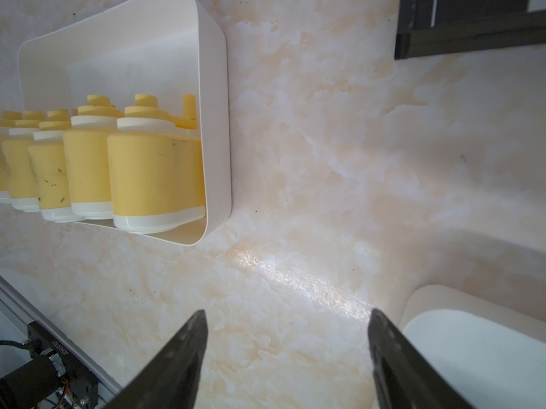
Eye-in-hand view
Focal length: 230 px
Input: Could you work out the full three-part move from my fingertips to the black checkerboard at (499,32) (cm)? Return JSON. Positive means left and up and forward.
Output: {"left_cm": -10.7, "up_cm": 10.6, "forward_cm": 7.8}
